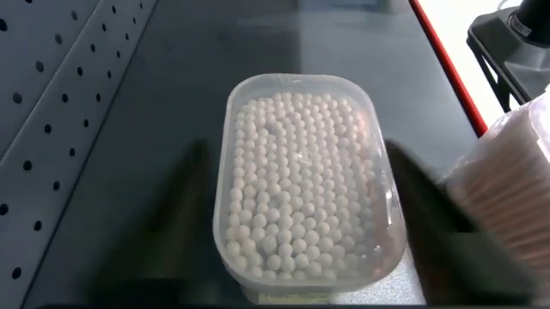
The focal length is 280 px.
Q: What's the camera depth reading for the spot at x=396, y=51? Reply in plain English.
A: Its depth is about 27.8 cm.
Q: Which of these is closer to the viewer: the spot at x=308, y=157 or the spot at x=205, y=86? Reply in plain English.
A: It's the spot at x=308, y=157.
Q: depth of the spot at x=431, y=100
Reply in plain English.
A: Depth: 23.8 cm.
Q: In this image, which is closer: the spot at x=83, y=166 or the spot at x=301, y=64? Reply in plain English.
A: It looks like the spot at x=83, y=166 is nearer.
Q: I'd like the distance from the camera to the spot at x=122, y=149. Reply in plain English.
A: 20.9 cm.
